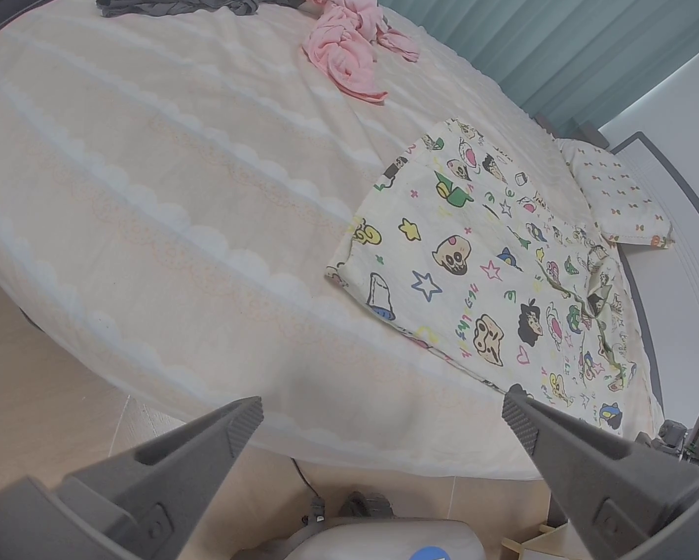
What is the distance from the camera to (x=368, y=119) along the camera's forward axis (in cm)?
27.3

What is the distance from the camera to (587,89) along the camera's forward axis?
2.957 ft

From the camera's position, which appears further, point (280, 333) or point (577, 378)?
point (577, 378)

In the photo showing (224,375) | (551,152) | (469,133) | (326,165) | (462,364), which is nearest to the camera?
(224,375)

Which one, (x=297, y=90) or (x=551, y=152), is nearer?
(x=297, y=90)

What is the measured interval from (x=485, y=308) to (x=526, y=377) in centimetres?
8.4

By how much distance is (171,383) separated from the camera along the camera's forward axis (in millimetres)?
123

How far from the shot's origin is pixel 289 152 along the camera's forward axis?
20.2 cm

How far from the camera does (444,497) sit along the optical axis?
510mm

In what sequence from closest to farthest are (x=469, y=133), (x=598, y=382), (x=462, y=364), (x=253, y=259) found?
(x=253, y=259)
(x=462, y=364)
(x=598, y=382)
(x=469, y=133)

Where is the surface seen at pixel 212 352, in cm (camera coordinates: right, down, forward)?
(-7.6, 4.0, 13.1)

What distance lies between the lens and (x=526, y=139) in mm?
638

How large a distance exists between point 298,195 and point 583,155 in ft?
4.476

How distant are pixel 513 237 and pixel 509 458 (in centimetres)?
23.6

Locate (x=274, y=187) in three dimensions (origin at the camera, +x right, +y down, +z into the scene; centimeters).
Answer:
(-5.7, -6.8, 18.1)

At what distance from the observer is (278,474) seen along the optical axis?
1.409 feet

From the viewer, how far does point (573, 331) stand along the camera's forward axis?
0.931 feet

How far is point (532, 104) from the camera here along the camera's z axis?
1148 mm

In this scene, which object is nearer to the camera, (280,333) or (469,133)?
(280,333)

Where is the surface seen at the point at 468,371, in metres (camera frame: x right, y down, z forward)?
(0.092, 0.073, 0.181)

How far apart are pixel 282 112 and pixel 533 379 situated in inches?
14.42

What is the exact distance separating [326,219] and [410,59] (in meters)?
0.562

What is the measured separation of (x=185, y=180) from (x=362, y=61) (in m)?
0.318
